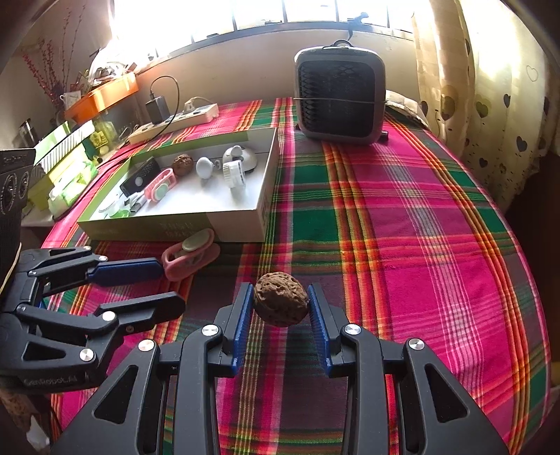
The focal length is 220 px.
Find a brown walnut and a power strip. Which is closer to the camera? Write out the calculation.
Brown walnut: pixel (280, 298), depth: about 10.0 cm
Power strip: pixel (174, 123), depth: about 40.0 cm
Depths: 10.0 < 40.0
Closer: brown walnut
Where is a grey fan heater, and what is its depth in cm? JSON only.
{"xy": [339, 102], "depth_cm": 21.2}
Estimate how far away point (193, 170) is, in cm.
25.7
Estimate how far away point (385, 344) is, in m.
0.069
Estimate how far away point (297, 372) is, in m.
0.104
